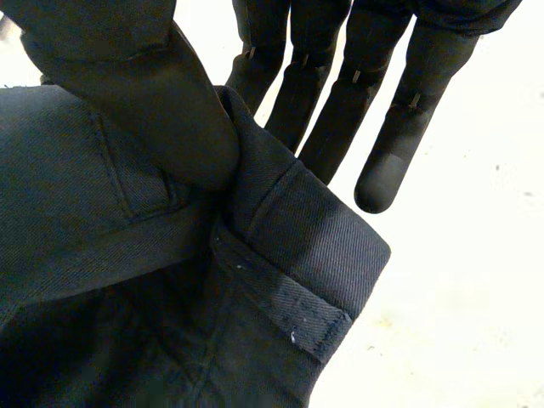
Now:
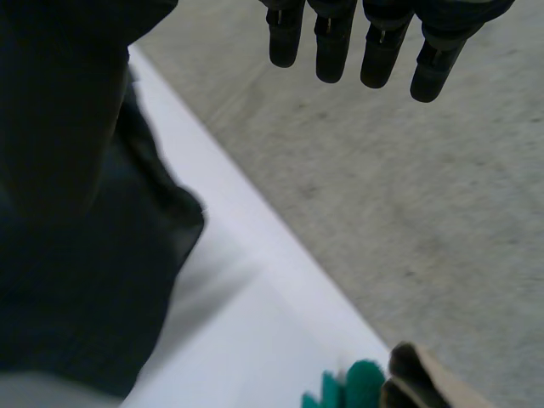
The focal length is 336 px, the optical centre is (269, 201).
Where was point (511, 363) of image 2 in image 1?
out of view
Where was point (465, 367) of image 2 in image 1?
out of view
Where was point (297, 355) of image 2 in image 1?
out of view
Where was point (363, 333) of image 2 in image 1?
out of view
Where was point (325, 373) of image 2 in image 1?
out of view
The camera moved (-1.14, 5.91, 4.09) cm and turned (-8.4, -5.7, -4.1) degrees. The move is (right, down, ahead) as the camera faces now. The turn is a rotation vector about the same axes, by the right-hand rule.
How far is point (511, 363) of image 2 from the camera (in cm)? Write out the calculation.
Match in image 1: out of view, so can't triangulate
Estimated depth ≈ 48.8 cm
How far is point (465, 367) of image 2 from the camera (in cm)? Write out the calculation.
Match in image 1: out of view, so can't triangulate
Estimated depth ≈ 51.1 cm
